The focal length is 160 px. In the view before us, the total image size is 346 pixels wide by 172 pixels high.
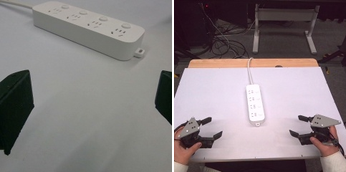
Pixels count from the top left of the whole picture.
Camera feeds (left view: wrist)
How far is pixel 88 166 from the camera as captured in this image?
12.6cm

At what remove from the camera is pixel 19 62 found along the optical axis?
0.218 metres

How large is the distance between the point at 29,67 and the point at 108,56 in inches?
4.66

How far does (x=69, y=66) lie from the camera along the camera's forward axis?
0.719 feet

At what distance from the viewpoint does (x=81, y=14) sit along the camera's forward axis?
27.8 cm

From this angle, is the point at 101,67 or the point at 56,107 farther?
the point at 101,67

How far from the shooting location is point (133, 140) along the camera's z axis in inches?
5.67

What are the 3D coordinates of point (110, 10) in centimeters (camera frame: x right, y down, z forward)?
(6.1, -19.2, 39.5)

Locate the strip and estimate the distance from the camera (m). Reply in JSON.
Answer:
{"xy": [89, 27], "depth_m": 0.240}

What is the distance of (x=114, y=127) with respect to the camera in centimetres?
15.3

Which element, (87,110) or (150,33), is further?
(150,33)

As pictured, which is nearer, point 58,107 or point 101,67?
point 58,107

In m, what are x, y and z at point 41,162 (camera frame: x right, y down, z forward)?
(-0.036, 0.062, 0.125)

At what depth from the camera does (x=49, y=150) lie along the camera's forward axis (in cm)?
13.2

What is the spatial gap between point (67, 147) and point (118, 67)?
0.440 feet

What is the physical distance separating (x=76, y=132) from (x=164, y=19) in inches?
14.18

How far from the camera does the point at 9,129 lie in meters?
0.074

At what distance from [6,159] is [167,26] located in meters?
0.377
